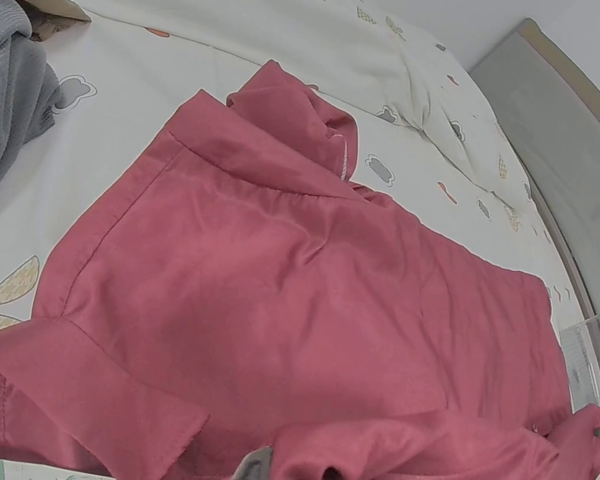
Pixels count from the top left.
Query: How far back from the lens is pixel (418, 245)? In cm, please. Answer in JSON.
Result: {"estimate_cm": 29.6}
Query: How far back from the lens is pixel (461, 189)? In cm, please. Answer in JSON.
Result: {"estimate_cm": 50.7}
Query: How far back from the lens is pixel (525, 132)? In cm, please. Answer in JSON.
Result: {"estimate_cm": 98.8}
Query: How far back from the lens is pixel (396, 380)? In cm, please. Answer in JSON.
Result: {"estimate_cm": 21.1}
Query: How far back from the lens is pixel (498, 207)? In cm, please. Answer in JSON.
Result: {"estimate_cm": 58.8}
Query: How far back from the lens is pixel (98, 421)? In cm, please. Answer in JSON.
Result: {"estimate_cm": 8.5}
